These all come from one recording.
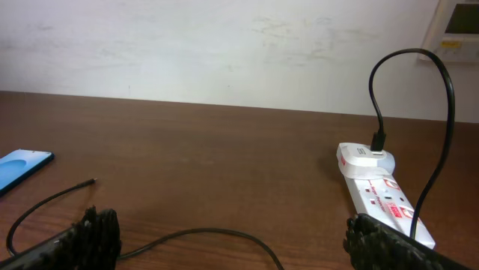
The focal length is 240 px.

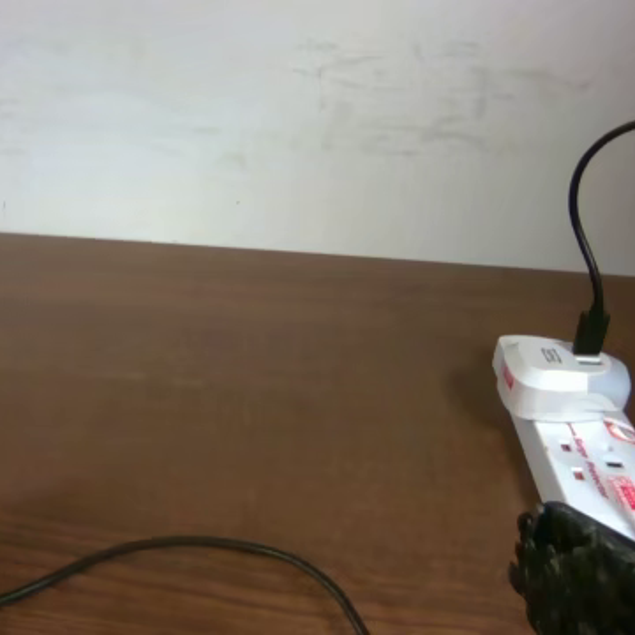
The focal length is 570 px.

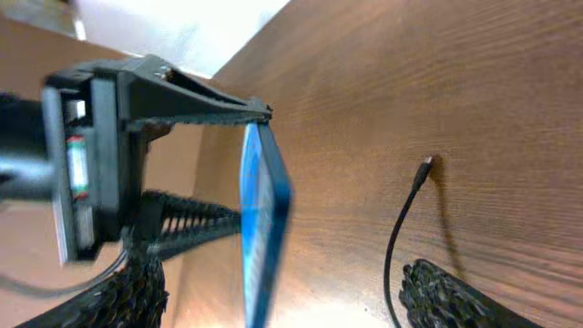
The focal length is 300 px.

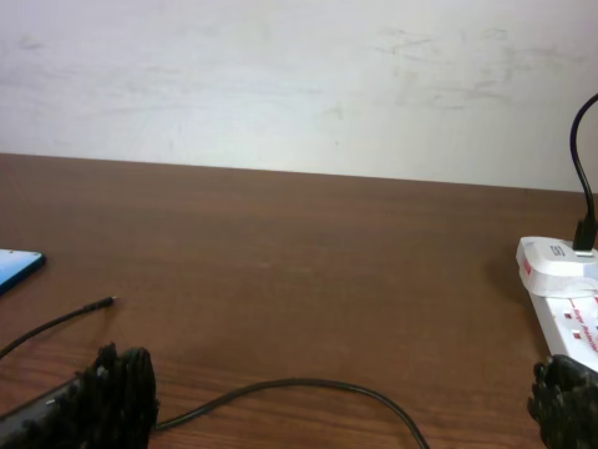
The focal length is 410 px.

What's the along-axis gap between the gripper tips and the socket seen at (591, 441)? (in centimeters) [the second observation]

19.9 cm.

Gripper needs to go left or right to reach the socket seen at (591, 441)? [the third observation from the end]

Right.

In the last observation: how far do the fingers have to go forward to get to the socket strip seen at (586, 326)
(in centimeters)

18.5 cm.

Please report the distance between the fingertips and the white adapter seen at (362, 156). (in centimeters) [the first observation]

30.3 cm.

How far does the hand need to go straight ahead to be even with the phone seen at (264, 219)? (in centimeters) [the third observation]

2.0 cm.

